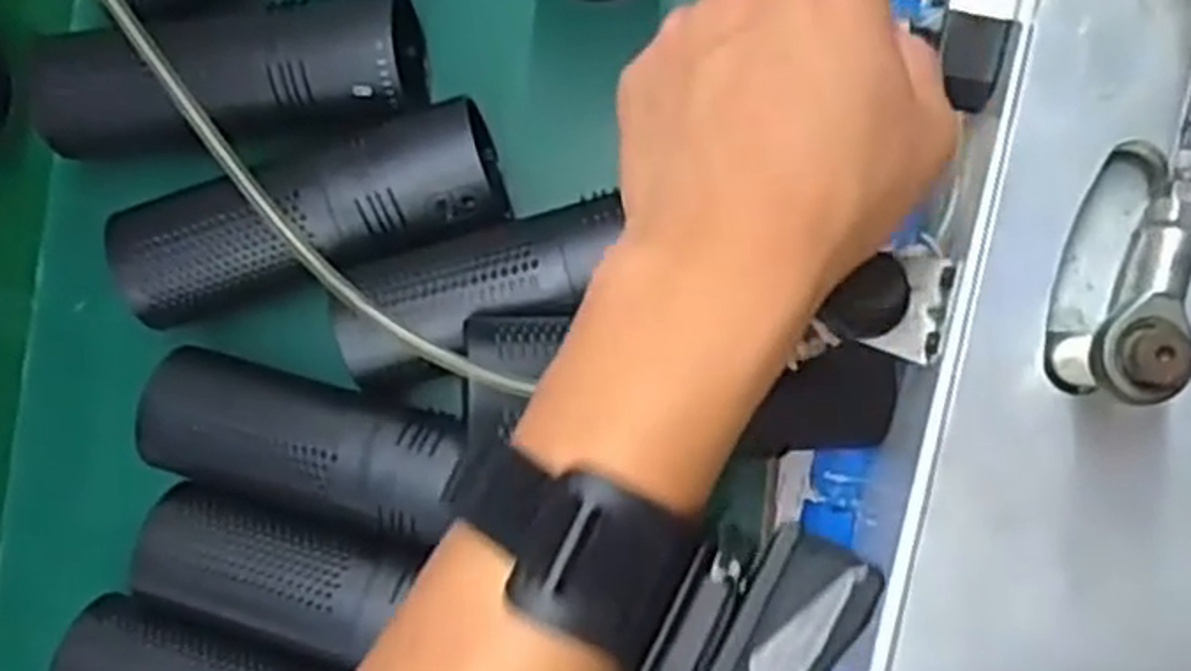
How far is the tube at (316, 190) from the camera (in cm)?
47.1
